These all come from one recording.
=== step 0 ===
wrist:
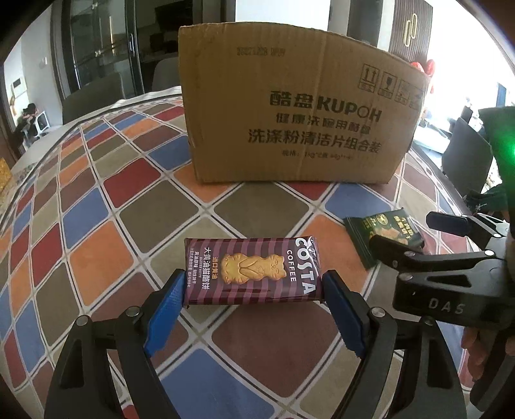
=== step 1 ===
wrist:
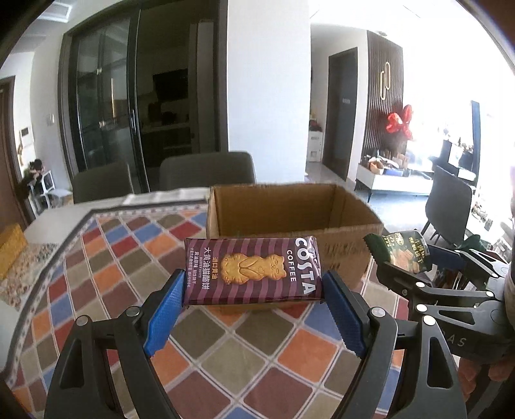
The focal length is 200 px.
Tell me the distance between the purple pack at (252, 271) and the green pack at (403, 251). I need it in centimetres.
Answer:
13.8 cm
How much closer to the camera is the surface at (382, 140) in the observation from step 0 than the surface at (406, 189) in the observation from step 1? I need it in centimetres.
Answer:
197.4 cm
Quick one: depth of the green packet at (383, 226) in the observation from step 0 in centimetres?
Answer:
15.9 cm
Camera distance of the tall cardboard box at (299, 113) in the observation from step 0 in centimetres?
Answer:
13.8 cm
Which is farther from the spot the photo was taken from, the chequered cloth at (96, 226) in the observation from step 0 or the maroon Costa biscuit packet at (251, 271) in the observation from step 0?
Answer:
the chequered cloth
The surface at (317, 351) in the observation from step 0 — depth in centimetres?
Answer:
10.5 cm
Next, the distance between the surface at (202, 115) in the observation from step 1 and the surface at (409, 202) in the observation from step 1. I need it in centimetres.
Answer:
282.5 cm
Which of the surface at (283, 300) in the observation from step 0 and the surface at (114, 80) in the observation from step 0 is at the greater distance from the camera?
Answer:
the surface at (114, 80) in the observation from step 0
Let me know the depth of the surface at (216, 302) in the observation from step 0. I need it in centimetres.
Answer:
10.1 cm
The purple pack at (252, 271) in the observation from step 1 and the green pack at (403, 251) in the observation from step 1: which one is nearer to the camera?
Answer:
the purple pack
